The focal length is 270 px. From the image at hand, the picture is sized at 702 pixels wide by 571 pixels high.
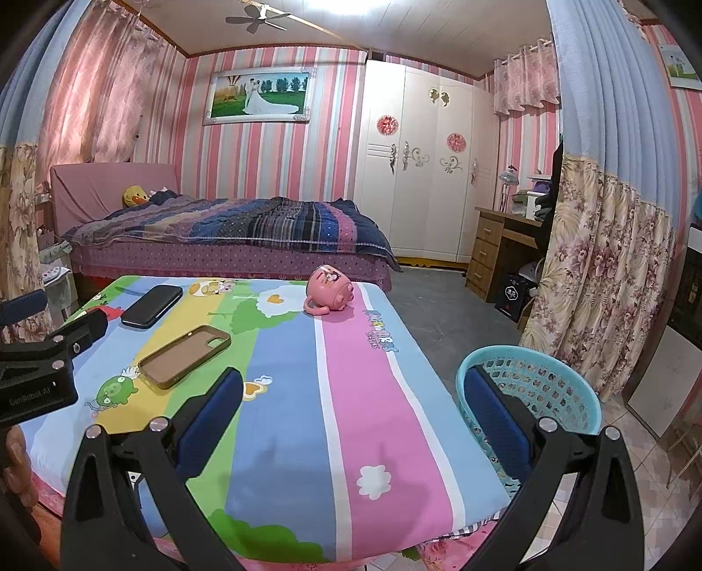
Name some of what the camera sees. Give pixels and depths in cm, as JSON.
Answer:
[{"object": "black zip case", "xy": [152, 305], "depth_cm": 41.7}, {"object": "low table", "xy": [364, 409], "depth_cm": 29.5}, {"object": "empty olive-brown phone case", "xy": [187, 356], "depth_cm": 33.2}, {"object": "pink mug", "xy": [331, 290], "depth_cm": 49.9}, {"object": "wooden desk", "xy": [496, 251], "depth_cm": 189.9}, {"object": "teal plastic basket", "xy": [540, 387], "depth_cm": 38.3}]

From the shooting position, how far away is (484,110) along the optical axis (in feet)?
7.43

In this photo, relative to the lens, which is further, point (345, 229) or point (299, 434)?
point (345, 229)

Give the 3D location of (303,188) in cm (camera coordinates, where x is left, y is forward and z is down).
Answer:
(56.1, 297.6, -116.7)

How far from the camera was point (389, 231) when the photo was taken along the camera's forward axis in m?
2.65

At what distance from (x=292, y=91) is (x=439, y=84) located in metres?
1.66

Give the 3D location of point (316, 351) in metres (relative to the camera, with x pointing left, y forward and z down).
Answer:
(0.053, 0.396, 0.094)

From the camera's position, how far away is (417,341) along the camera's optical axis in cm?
139.0

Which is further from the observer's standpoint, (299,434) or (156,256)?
(156,256)

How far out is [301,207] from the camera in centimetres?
185.7

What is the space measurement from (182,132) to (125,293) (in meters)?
3.22

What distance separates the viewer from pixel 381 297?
614 millimetres

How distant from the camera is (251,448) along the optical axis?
22.2 centimetres

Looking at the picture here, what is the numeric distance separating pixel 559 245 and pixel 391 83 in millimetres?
2423

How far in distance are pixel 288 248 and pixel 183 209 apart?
4.182ft

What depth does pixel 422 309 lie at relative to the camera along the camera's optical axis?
69.66 inches

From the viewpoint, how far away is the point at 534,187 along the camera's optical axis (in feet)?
5.78

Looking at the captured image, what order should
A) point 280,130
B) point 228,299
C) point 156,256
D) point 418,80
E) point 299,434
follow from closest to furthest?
1. point 299,434
2. point 228,299
3. point 156,256
4. point 418,80
5. point 280,130
